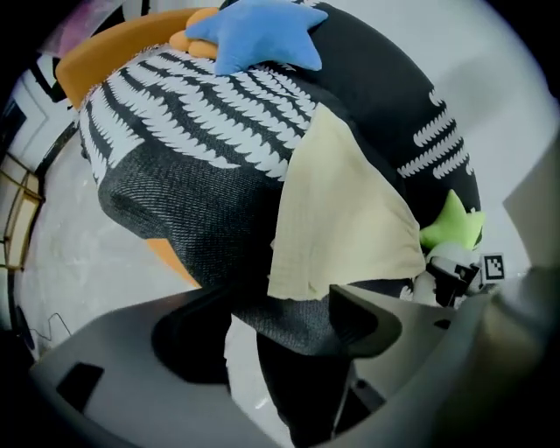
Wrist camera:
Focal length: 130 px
Distance from camera: which is greater, the spot at pixel column 290, row 115 or the spot at pixel column 342, row 117?
The more distant is the spot at pixel column 342, row 117.
How much extra depth does the spot at pixel column 289, row 132 have over the spot at pixel column 183, row 132?
Roughly 69 mm.
Please tell me whether the spot at pixel column 367, row 181 or the spot at pixel column 376, row 157 is farther from the camera.
The spot at pixel column 376, row 157.
The spot at pixel column 183, row 132 and the spot at pixel column 367, row 181: distance?
They're about 279 mm apart.
Estimate the distance from the camera to the spot at pixel column 204, row 113.
Looks like 143 mm.
The spot at pixel column 289, row 132 is how far from the spot at pixel column 204, row 113?
It comes to 136 mm.
